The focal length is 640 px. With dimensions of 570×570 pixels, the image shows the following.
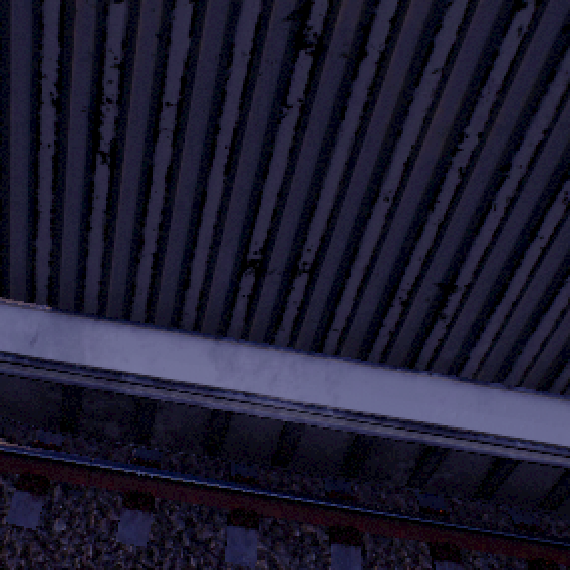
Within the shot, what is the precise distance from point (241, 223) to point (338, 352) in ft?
3.37

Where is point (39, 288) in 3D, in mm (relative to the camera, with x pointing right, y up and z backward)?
(-1392, -17, -3469)

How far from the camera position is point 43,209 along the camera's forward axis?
10.5ft

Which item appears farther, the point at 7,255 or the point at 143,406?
the point at 143,406

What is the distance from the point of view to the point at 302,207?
3316 millimetres

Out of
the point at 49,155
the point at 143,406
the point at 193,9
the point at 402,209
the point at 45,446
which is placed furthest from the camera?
the point at 45,446

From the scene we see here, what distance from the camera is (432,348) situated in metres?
3.85

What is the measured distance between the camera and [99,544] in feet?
14.2

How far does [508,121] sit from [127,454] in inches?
141

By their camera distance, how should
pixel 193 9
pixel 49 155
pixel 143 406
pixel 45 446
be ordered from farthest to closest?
pixel 45 446 > pixel 143 406 > pixel 49 155 > pixel 193 9

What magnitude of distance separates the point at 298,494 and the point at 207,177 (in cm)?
271

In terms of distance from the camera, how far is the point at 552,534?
5.19 m

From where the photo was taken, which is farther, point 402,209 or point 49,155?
point 402,209

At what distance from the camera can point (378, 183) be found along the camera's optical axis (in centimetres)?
323

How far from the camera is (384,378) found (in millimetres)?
3875

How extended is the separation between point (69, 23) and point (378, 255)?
191cm

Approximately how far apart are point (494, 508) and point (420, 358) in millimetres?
2356

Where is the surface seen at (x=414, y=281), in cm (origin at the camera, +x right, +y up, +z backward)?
(67, 2, -358)

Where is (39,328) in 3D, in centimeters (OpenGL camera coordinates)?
(-141, -25, -351)

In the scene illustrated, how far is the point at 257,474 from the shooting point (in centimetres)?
515

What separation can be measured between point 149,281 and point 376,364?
1415 mm

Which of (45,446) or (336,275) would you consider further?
(45,446)

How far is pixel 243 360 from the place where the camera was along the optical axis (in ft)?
12.2
